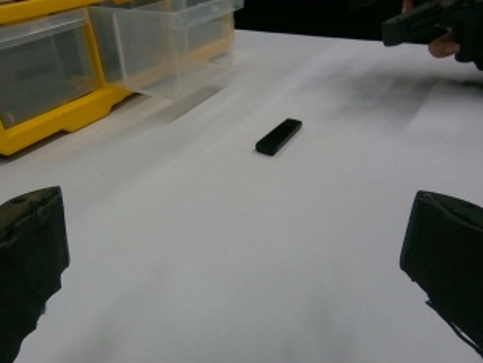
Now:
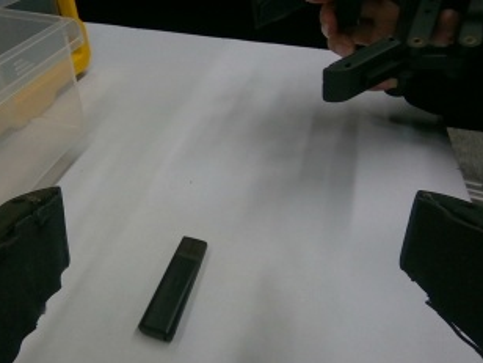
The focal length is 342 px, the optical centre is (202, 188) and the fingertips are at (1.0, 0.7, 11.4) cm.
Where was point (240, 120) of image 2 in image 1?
[337, 79]
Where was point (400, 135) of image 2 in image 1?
[466, 92]
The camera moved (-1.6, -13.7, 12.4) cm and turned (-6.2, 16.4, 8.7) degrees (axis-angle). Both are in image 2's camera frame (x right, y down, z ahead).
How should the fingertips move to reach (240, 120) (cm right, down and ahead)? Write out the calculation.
Match in image 1: (337, 79)
Lens distortion: small
Corrected for the turn = (337, 79) rotated by (6.2, -16.4, -8.7) degrees = (216, 33)
Parallax in y = 33 - 120 = -87 px
Pixels from centre = 33 - 188 = -155 px
Depth = (focal length * move down - pixels from centre * move ahead) / parallax = (342 * (-13.7) - (-155) * 12.4) / (-87) = (-4685.4 - (-1922)) / (-87) = -2763.4 / (-87) = 31.8 cm
Right of the camera = (x - centre x) * depth / focal length = (240 - 202) * 31.8 / 342 = 3.5 cm
Down from the camera = (y - centre y) * depth / focal length = (120 - 188) * 31.8 / 342 = -6.3 cm
From the fingertips = (right, down, depth) - fingertips = (3.5, -6.3, 31.8) - (1.0, 0.7, 11.4) = (2.5, -7.0, 20.4) cm
Is that point where the fingertips would close? no
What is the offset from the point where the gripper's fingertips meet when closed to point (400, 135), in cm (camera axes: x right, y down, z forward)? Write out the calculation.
Match in image 1: (466, 92)
Lens distortion: small
Corrected for the turn = (466, 92) rotated by (6.2, -16.4, -8.7) degrees = (325, 40)
Parallax in y = 40 - 135 = -95 px
Pixels from centre = 40 - 188 = -148 px
Depth = (focal length * move down - pixels from centre * move ahead) / parallax = (342 * (-13.7) - (-148) * 12.4) / (-95) = (-4685.4 - (-1835.2)) / (-95) = -2850.2 / (-95) = 30.0 cm
Right of the camera ≈ 17.6 cm
Down from the camera ≈ -4.7 cm
From the fingertips = (right, down, depth) - fingertips = (17.6, -4.7, 30.0) - (1.0, 0.7, 11.4) = (16.6, -5.4, 18.6) cm
Is that point where the fingertips would close? no
